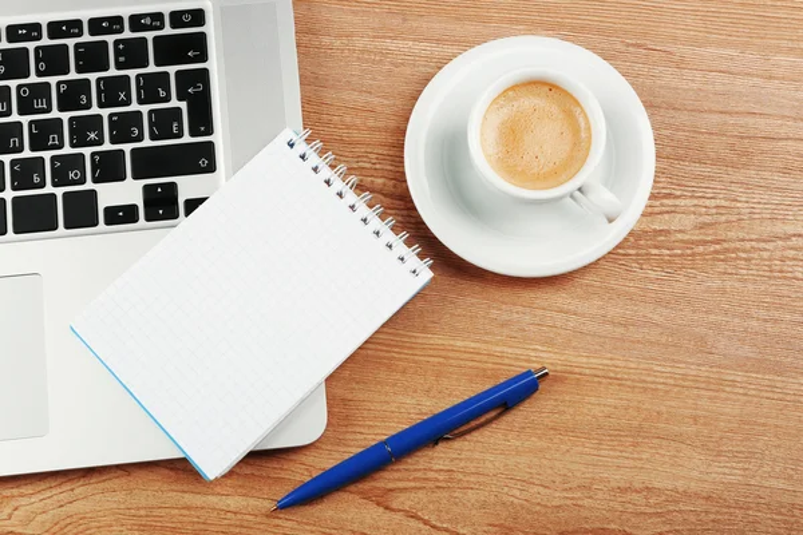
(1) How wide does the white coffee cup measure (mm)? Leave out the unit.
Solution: 60
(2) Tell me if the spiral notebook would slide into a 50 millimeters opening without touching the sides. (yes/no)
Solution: no
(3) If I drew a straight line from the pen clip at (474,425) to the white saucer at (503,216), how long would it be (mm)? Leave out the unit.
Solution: 102
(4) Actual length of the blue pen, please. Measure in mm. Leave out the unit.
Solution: 146
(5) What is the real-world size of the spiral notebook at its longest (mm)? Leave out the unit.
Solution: 144
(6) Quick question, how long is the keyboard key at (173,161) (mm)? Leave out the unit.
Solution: 39
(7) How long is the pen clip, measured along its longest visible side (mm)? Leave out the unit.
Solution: 42
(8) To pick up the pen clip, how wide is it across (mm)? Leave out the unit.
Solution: 3
